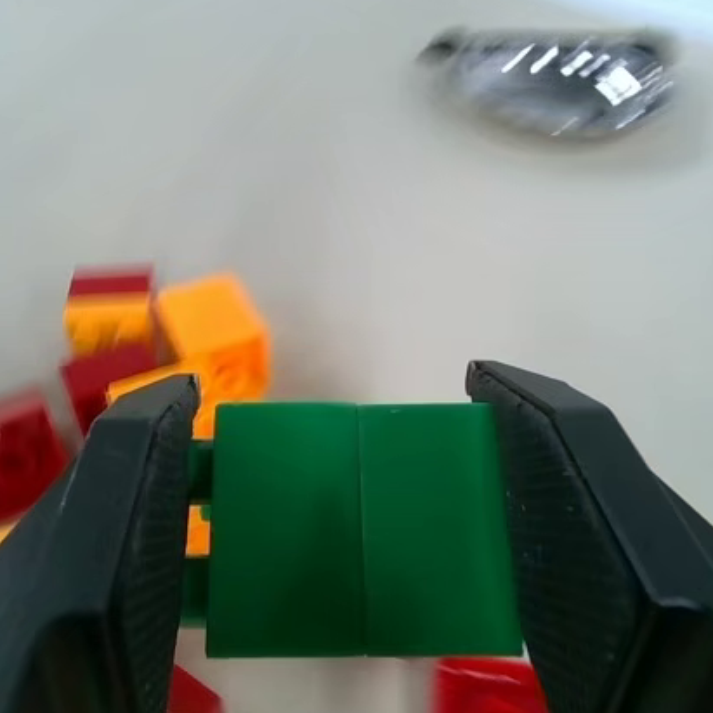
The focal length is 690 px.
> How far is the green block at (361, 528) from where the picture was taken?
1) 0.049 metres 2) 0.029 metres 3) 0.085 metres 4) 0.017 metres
3
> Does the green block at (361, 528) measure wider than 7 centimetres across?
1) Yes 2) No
2
